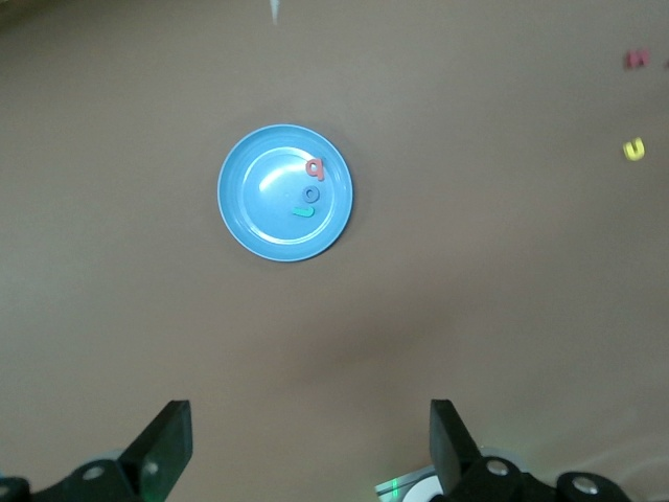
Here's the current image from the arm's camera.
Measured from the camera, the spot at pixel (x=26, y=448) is 0.68 meters away.
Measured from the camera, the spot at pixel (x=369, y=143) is 0.60 meters away.
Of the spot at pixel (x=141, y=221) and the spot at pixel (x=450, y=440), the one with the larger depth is the spot at pixel (x=141, y=221).
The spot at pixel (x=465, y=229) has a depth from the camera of 0.62 meters.
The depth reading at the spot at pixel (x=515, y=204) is 0.61 meters.
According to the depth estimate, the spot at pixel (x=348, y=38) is 0.58 meters from the camera.
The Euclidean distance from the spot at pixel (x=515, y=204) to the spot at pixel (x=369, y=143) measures 0.24 meters.
